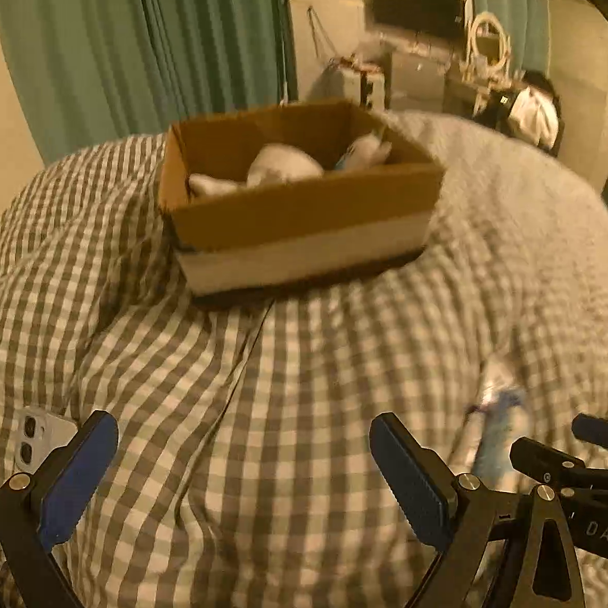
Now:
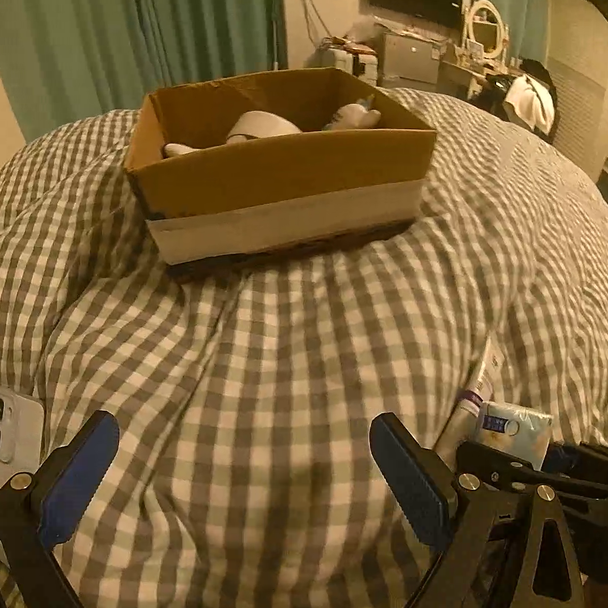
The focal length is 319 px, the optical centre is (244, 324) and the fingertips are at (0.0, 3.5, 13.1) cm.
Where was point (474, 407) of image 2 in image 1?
[481, 422]
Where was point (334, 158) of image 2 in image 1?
[350, 197]
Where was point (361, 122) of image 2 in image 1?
[373, 156]
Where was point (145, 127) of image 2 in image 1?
[170, 163]
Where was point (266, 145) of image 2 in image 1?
[288, 188]
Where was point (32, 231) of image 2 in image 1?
[60, 257]
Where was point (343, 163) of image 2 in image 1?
[357, 201]
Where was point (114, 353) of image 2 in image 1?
[149, 377]
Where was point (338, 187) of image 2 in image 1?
[353, 223]
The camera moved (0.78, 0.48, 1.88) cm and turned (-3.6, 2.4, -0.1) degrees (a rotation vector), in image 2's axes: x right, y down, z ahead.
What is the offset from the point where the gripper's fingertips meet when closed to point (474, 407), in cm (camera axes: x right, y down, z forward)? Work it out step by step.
In image 1: (481, 422)
Lens distortion: too large to triangulate
Depth ~ 15.7 cm
Right of the camera ~ 14.4 cm
Down from the camera ~ 5.2 cm
Offset = (right, down, depth) - fingertips = (14.4, 5.2, 15.7) - (0.0, 3.5, 13.1) = (14.4, 1.7, 2.6) cm
Between the fingers? no
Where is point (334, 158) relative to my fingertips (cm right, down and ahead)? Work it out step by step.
In image 1: (350, 197)
Lens distortion: too large to triangulate
Depth ~ 17.6 cm
Right of the camera ~ 5.7 cm
Down from the camera ~ -10.5 cm
Offset = (right, down, depth) - fingertips = (5.7, -10.5, 17.6) - (0.0, 3.5, 13.1) = (5.7, -14.0, 4.5) cm
Between the fingers? no
